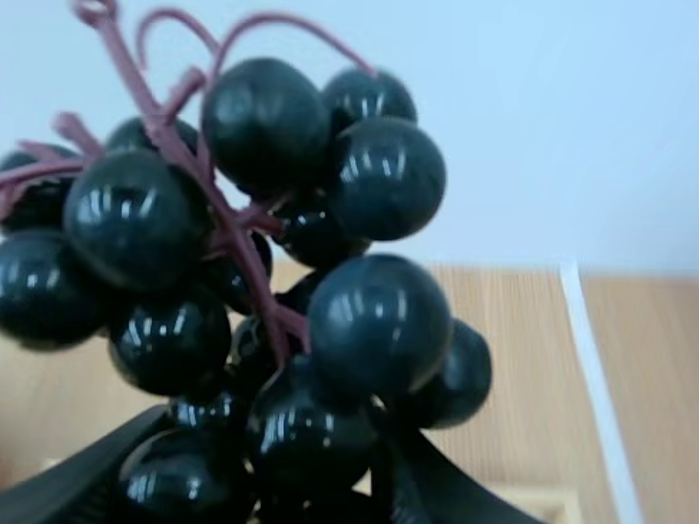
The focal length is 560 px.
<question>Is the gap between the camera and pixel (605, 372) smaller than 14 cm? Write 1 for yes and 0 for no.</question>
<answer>0</answer>
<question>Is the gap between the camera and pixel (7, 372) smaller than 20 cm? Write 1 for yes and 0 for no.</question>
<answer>0</answer>
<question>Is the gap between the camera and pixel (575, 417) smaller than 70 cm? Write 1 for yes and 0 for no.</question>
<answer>1</answer>
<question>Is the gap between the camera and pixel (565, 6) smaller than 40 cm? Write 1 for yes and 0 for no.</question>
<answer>1</answer>
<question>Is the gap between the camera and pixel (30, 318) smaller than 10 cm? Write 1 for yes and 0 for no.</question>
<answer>1</answer>
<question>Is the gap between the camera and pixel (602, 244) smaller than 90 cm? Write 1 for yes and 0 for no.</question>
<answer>1</answer>
